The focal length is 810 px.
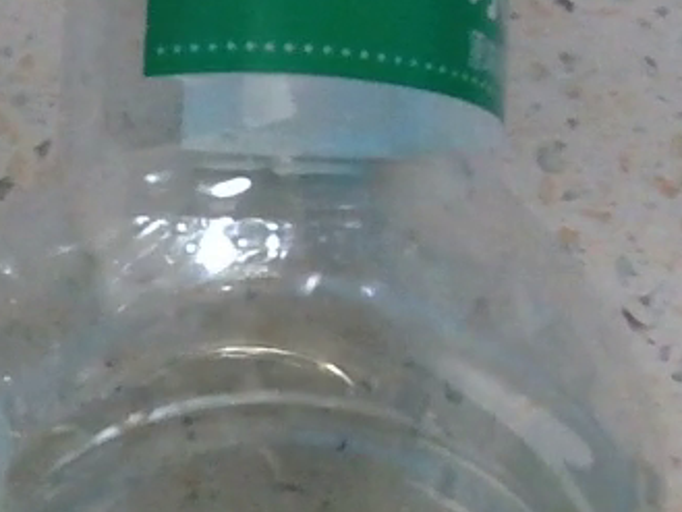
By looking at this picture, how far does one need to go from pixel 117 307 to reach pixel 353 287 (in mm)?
30

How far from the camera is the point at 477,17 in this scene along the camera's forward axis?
0.248 feet

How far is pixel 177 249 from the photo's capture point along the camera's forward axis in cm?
9.9

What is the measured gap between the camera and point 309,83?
69 mm

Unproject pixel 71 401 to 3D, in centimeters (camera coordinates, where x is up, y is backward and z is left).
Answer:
(-1.8, -9.6, 3.3)

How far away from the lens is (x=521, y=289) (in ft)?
0.356

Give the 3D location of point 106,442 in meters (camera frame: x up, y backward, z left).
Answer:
(-0.023, -0.096, 0.029)

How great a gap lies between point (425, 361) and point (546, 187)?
0.093ft

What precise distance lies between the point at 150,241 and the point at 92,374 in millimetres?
18

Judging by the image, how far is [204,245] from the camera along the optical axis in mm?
99

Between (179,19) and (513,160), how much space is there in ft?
0.187

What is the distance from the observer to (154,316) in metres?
0.098

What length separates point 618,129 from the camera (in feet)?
0.371

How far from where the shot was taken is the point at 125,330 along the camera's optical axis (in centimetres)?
9.8

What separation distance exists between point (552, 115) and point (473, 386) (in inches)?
1.47

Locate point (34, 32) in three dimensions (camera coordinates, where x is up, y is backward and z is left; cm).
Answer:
(2.8, -10.1, 3.9)

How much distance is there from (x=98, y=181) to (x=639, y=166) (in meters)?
0.071

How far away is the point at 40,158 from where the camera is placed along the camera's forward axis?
100mm
